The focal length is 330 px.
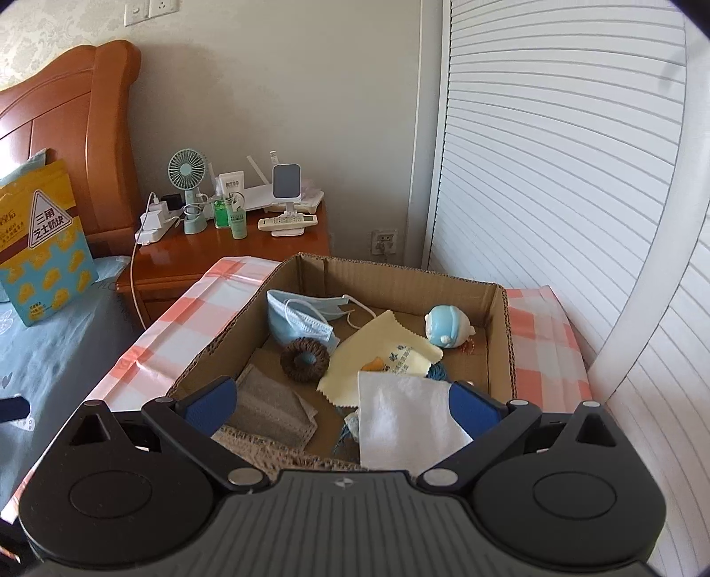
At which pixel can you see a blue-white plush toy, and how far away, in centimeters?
(446,326), 32.8 centimeters

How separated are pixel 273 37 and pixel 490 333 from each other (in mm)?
885

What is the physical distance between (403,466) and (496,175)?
59.6 cm

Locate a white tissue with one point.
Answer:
(408,421)

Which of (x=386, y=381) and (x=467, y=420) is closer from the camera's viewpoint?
(x=467, y=420)

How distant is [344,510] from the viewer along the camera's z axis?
0.048 meters

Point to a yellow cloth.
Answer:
[390, 350]

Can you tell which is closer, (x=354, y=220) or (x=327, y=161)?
(x=327, y=161)

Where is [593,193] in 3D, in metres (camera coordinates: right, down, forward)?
(0.340, -0.152, 0.338)

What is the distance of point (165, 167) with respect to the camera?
32.80 inches

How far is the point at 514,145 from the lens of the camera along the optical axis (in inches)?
19.99

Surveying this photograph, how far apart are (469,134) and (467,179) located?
114mm

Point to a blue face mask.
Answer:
(297,319)

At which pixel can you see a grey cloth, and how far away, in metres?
(270, 408), 0.272 metres

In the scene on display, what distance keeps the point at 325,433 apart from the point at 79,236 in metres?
0.697

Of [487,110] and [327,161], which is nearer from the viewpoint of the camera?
[487,110]

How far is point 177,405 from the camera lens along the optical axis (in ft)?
0.294

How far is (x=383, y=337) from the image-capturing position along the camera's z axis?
360 mm

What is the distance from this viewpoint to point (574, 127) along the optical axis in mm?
340

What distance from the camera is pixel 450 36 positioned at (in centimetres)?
63.0

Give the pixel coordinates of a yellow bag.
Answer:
(40,231)

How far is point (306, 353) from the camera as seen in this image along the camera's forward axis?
31.1 centimetres

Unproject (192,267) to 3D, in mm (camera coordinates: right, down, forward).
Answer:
(-312, -77, 633)
